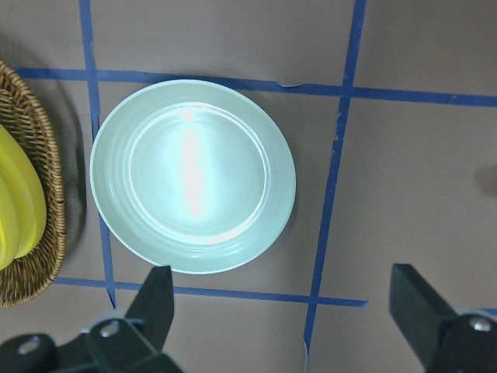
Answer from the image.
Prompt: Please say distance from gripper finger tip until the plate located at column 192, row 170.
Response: 22.3 centimetres

